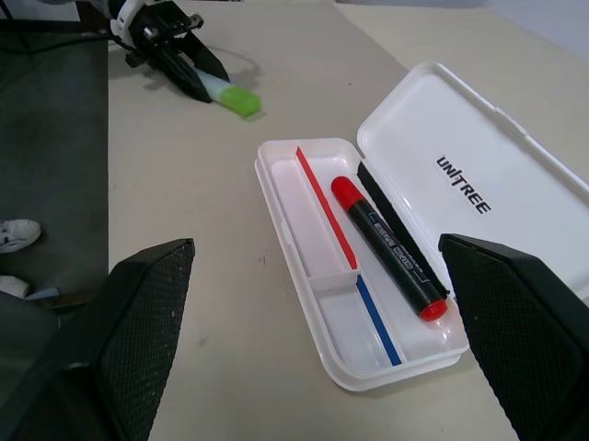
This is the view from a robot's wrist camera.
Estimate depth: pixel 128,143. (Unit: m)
Roughly 0.304 meters.
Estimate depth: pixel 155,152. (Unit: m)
Roughly 0.301 meters.
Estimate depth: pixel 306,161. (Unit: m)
Roughly 0.293 meters.
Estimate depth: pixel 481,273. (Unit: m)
Roughly 0.082 meters.
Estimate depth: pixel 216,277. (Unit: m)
Roughly 0.225 meters.
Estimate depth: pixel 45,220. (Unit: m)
Roughly 1.068 meters.
